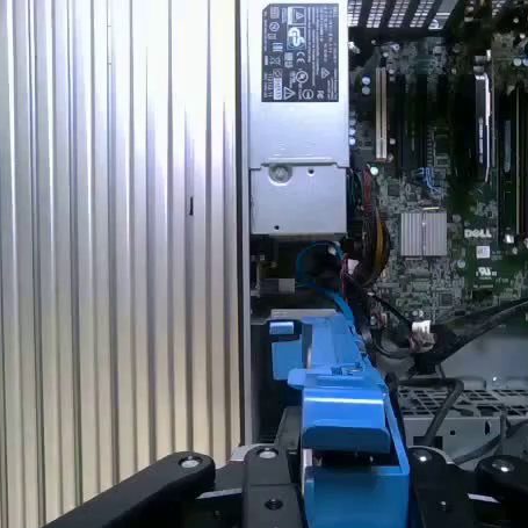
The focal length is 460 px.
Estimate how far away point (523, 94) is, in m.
0.423
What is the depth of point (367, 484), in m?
0.101
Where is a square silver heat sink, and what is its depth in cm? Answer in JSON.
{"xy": [426, 232], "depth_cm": 43.4}
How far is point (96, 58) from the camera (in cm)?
46.3
